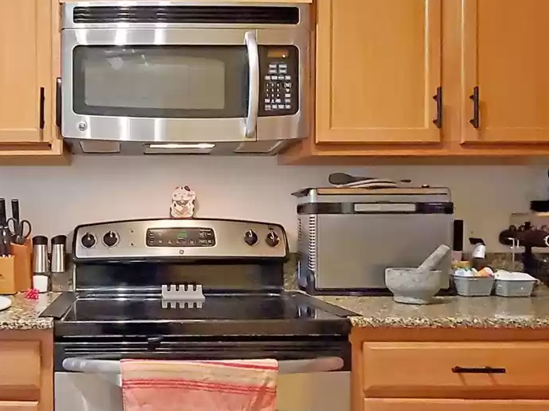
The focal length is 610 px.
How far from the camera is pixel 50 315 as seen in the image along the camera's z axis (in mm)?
1498

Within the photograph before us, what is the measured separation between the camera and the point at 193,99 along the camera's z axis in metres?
1.79

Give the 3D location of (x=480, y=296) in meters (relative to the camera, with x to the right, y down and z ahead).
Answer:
(0.62, 0.28, 2.02)

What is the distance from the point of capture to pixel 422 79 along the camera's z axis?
194 centimetres

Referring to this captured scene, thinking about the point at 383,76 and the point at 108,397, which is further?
the point at 383,76

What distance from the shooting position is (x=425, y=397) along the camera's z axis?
1.62 metres

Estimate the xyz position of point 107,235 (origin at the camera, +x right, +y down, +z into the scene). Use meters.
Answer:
(-0.55, 0.10, 1.96)

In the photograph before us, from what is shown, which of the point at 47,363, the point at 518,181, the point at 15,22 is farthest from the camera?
the point at 518,181

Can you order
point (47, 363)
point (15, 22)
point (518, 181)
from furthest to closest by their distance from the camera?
point (518, 181), point (15, 22), point (47, 363)

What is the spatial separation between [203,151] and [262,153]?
0.21 metres

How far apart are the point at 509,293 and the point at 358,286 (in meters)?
0.45

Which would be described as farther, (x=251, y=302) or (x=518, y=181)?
(x=518, y=181)

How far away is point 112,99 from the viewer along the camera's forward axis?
5.72 feet

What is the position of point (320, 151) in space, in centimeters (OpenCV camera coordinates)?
(13, -16, 190)

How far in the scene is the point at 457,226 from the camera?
2.26 m

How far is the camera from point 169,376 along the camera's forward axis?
1433 millimetres

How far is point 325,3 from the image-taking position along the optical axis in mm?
1883

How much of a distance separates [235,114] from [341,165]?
0.54 meters

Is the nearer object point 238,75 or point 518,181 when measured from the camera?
point 238,75

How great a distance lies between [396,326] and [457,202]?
0.82 meters

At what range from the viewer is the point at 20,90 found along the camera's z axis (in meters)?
1.71

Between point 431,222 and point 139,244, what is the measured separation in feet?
3.05

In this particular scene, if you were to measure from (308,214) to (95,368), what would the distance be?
2.89 feet
